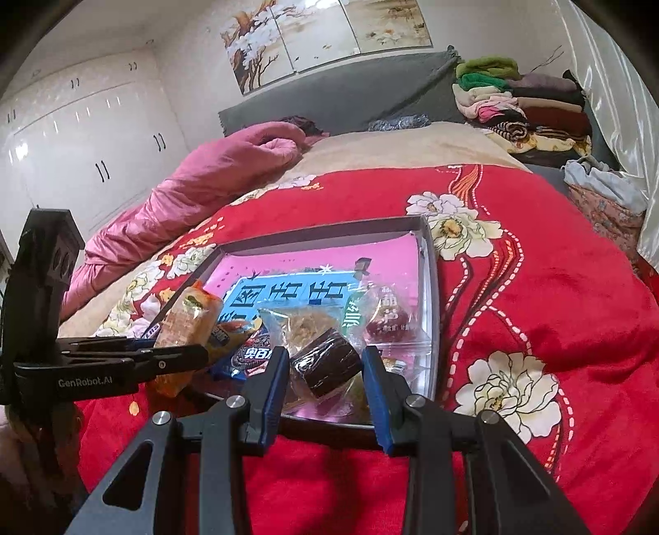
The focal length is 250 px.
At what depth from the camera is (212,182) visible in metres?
0.72

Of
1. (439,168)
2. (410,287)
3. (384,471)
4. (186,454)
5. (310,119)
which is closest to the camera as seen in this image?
(186,454)

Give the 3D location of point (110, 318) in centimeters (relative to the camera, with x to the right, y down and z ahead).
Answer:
(-44.3, 6.2, 37.3)

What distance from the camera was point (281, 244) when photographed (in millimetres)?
342

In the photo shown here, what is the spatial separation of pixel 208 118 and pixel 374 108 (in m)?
1.79

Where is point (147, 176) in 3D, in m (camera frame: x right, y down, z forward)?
(-1.846, -1.149, 1.936)

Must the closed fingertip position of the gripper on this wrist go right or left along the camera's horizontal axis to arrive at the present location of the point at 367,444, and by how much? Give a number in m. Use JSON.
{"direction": "right", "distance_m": 0.022}

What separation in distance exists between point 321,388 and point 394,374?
3.4cm

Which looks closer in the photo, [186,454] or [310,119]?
[186,454]

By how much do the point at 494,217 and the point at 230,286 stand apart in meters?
0.36

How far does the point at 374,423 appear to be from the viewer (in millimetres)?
83

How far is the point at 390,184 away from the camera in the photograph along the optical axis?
456mm

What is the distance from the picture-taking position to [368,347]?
0.12 meters

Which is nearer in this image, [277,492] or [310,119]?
[277,492]

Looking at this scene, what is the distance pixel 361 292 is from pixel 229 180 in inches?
28.85

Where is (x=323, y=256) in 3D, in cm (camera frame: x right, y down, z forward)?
(-0.4, -3.9, 30.6)

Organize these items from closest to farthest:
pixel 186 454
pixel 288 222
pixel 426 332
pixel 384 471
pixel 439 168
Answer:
pixel 186 454 → pixel 384 471 → pixel 426 332 → pixel 288 222 → pixel 439 168

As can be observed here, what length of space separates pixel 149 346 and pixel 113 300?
0.54m

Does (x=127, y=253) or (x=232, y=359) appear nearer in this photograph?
(x=232, y=359)

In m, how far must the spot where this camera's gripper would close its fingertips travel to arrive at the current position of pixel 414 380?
0.06

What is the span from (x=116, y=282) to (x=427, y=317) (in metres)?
0.87

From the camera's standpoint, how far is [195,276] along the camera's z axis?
327 mm

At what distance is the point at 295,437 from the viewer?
138 millimetres

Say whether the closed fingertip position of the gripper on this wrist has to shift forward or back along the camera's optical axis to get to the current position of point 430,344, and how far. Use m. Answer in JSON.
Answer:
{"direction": "forward", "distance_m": 0.033}

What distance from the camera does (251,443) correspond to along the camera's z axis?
64 millimetres

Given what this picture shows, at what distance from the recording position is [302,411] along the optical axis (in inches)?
5.45

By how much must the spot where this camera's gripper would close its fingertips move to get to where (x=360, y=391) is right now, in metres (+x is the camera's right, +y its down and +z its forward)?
(0.018, 0.021, 0.002)
